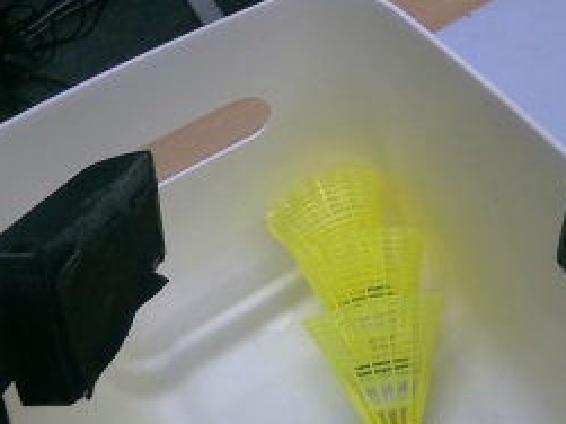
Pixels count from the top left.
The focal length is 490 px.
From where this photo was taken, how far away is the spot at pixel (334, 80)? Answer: 210 millimetres
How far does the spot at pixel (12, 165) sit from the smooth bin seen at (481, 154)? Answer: 167 millimetres
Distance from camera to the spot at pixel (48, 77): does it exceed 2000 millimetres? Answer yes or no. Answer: no
